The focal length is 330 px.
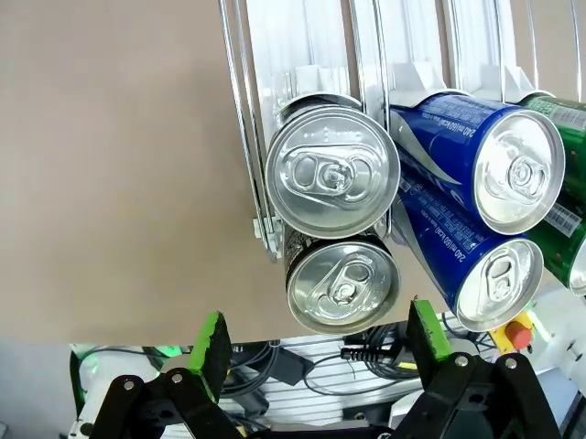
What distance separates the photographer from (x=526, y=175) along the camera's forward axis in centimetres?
10.7

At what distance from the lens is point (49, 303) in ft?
0.982

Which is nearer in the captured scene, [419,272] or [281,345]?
[419,272]

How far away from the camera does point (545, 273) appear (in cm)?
30.9

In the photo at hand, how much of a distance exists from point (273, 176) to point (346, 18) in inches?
6.01

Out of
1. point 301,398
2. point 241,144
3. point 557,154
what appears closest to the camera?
point 557,154

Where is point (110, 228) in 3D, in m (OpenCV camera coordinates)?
(-0.160, 0.004, 0.264)

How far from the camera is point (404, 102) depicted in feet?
0.589

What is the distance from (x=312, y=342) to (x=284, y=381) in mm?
92

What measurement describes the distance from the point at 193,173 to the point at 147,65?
0.092m

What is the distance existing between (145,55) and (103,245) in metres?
0.171

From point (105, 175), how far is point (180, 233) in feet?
0.269

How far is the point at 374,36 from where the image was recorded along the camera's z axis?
0.203 meters

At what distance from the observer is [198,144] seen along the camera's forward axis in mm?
238

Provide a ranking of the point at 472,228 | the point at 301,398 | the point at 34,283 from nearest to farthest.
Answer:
1. the point at 472,228
2. the point at 34,283
3. the point at 301,398

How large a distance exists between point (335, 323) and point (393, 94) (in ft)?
0.518

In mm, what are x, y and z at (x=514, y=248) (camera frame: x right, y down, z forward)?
(96, 11, 121)

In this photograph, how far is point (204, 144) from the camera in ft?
0.783

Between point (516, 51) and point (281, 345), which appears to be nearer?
point (516, 51)

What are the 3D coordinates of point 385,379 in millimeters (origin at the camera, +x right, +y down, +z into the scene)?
(174, 287, 549)

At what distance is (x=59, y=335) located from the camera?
1.049 feet

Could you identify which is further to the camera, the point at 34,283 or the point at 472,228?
the point at 34,283

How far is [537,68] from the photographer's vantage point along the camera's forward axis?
21.3 cm
